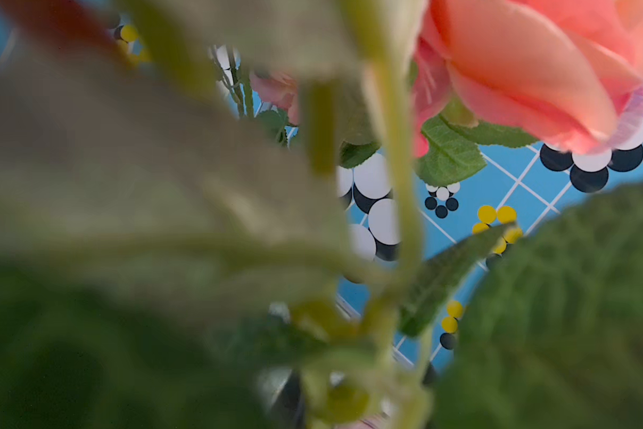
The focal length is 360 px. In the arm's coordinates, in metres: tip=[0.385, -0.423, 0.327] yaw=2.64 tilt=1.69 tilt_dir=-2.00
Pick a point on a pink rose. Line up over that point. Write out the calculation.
Pink rose: at (563, 14)
Where the gripper would land: (356, 377)
Offset right in the image ≈ -0.007 m (measured parallel to the ground, though from here the point appears right of the landing spot)
Offset up in the image ≈ 0.000 m
Image right, in the arm's axes = (cos(yaw), sin(yaw)) = (cos(2.64), sin(2.64)) = (-0.877, 0.481)
Image up, in the arm's axes = (-sin(yaw), cos(yaw)) = (-0.481, -0.877)
Move = offset right × image right + offset up × image up = -0.007 × (-0.877, 0.481) + 0.000 × (-0.481, -0.877) = (0.006, -0.003) m
New position = tip + move = (0.385, -0.423) + (0.006, -0.003) = (0.391, -0.426) m
Distance to move = √(0.006² + (-0.003)²) = 0.007 m
Lined up to begin with (within 0.02 m)? 0.007 < 0.02, so yes
